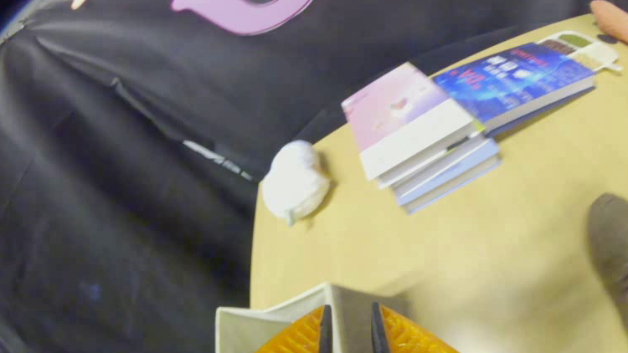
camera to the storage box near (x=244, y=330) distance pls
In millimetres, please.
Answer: 287 millimetres
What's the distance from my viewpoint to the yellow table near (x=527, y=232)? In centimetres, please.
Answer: 25.4 centimetres
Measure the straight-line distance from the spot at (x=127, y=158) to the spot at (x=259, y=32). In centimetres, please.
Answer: 49.2 centimetres
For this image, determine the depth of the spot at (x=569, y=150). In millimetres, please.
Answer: 259 millimetres
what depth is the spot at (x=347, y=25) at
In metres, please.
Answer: 0.584 metres
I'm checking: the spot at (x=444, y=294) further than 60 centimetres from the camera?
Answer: no
